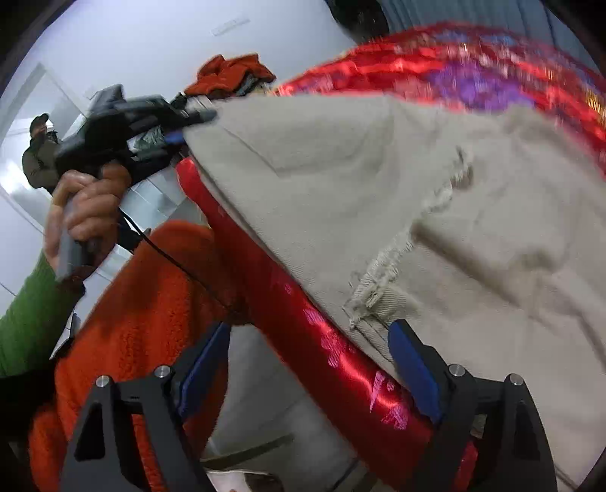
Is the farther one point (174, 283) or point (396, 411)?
point (174, 283)

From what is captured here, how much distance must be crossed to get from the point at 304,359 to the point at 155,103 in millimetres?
250

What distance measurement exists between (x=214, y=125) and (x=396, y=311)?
0.248 m

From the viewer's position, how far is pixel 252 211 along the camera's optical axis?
0.553ft

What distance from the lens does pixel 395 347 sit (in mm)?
88

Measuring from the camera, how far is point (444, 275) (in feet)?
0.326

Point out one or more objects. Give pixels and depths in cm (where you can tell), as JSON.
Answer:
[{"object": "orange fleece sleeve", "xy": [144, 295], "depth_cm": 18.0}, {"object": "beige pants", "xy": [435, 189]}]

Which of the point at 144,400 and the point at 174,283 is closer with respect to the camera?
the point at 144,400

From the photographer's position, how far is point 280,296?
146 mm

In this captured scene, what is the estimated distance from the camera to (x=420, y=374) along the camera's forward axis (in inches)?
2.70

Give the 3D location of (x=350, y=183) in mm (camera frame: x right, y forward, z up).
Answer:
(35, 170, 60)

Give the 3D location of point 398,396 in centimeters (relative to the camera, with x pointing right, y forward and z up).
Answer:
(3.9, 8.1, -5.7)

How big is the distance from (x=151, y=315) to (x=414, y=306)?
20.1cm

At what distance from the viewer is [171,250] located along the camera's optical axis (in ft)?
0.740

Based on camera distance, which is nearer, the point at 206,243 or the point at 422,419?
the point at 422,419

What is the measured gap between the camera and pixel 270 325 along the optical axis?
0.156 meters

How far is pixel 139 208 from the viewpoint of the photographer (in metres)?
1.989

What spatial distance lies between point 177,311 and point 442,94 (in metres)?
0.395
